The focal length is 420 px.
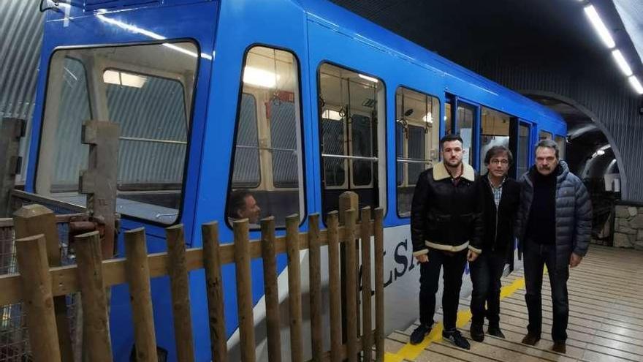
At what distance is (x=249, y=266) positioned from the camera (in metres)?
1.86

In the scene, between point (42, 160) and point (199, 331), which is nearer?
point (199, 331)

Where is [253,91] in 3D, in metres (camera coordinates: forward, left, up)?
(3.48, 0.56, 0.73)

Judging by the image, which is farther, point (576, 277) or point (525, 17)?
point (525, 17)

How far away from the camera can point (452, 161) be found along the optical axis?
293 cm

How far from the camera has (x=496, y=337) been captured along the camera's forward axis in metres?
3.37

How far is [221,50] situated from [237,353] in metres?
1.55

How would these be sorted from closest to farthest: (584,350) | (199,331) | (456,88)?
(199,331) < (584,350) < (456,88)

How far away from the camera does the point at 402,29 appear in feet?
29.9

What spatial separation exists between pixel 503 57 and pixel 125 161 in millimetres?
10684

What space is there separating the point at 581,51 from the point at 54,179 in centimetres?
1106

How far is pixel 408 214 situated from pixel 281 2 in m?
2.02

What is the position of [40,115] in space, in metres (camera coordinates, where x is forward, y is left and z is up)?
(2.80, 1.87, 0.43)

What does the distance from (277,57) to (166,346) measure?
185 centimetres

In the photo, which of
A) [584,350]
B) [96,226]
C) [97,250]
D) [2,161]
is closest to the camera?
[97,250]

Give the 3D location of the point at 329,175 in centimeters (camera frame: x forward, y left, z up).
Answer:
(453, -9, 6)

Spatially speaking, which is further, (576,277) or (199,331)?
(576,277)

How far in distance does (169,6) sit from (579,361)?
3.58 meters

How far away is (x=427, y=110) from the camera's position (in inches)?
153

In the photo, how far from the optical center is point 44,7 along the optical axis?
8.73 ft

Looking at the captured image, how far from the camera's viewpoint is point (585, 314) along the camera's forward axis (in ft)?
14.6

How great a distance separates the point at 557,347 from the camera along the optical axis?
3.22 m

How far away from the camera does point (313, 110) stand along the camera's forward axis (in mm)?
2451
